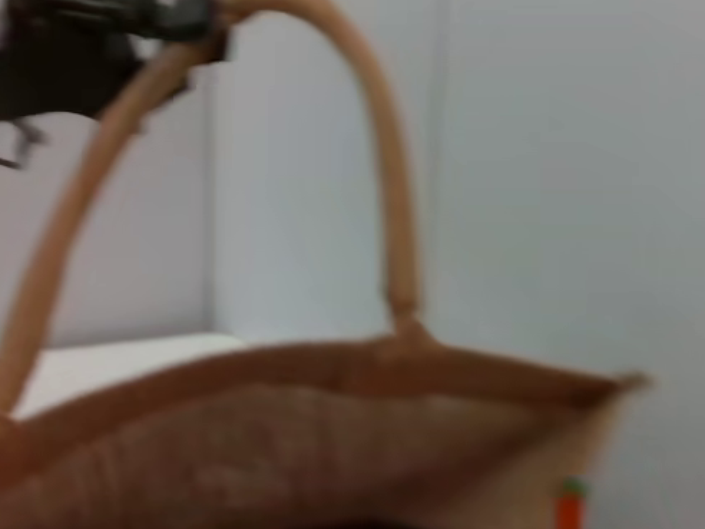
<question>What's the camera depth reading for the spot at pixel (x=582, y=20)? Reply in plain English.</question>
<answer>Around 53.4 cm.</answer>
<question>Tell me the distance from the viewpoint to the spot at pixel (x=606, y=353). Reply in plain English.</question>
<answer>Maybe 53.9 cm.</answer>
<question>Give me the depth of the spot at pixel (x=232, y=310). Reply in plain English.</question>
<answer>I'd say 106.2 cm.</answer>
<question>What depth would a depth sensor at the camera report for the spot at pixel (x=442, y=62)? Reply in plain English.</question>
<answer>Maybe 66.2 cm.</answer>
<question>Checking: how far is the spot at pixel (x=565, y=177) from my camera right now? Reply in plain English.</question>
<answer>55.6 cm, roughly.</answer>
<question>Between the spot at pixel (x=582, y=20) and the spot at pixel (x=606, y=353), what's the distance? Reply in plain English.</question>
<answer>Roughly 20.6 cm.</answer>
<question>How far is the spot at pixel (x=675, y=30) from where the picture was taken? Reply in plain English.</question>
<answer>It's roughly 47.6 cm from the lens.</answer>
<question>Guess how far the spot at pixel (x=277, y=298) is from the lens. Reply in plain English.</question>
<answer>96.1 cm.</answer>
